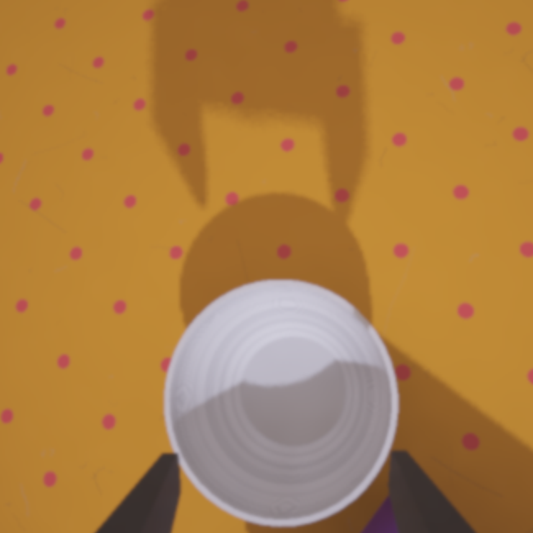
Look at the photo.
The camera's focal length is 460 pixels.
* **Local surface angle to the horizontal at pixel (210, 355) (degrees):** 61
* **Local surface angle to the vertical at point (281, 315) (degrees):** 37
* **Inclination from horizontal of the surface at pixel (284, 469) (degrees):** 51
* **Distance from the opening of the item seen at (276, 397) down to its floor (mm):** 38
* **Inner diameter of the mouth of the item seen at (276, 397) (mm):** 89
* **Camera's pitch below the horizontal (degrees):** 73
